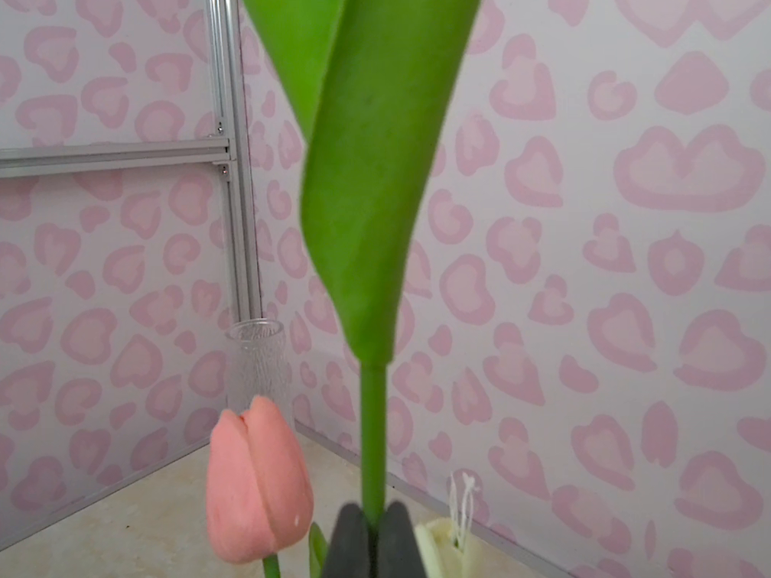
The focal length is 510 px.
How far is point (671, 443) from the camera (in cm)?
43.7
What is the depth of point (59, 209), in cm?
64.3
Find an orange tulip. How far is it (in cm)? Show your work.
Pixel: (258, 488)
Endpoints: (206, 490), (306, 466)
Size in pixels = √((306 - 206)² + (490 - 466)²) = 103 px
Actual size ≈ 3.1 cm
Distance from the camera = focal length · actual size / size in pixels = 510 · 3.1 / 103 = 15.3 cm
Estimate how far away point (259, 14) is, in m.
0.072
